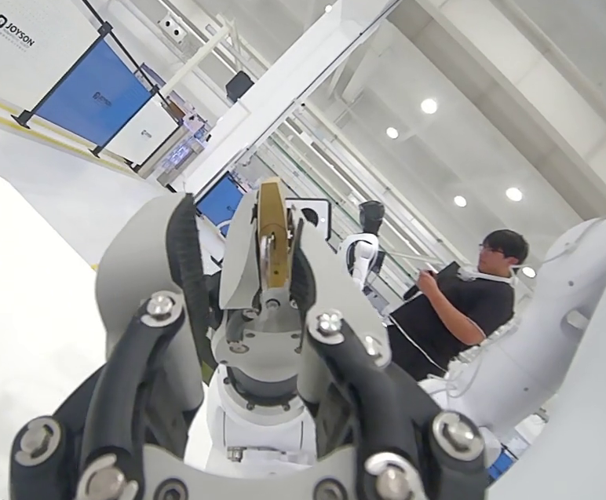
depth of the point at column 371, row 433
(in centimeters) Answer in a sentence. The camera sees the point at column 371, row 433 at a depth of 8.0 centimeters.
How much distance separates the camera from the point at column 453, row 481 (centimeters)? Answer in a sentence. The point at column 453, row 481 is at a depth of 8.0 centimeters.
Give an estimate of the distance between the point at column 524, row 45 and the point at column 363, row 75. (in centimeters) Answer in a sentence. The 3D distance between the point at column 524, row 45 and the point at column 363, row 75 comes to 264.1 centimeters.
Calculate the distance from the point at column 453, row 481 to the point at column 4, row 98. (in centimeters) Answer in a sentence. A string stretched from the point at column 453, row 481 to the point at column 4, row 98 would measure 387.3 centimeters.
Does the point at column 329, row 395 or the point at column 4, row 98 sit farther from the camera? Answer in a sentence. Of the pair the point at column 329, row 395 and the point at column 4, row 98, the one farther out is the point at column 4, row 98.
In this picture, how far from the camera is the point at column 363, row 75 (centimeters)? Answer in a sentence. The camera depth at the point at column 363, row 75 is 714.8 centimeters.
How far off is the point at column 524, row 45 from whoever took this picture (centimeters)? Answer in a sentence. The range from the camera to the point at column 524, row 45 is 573.9 centimeters.
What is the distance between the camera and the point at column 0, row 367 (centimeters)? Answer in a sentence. From where the picture was taken, the point at column 0, row 367 is about 33.6 centimeters away.
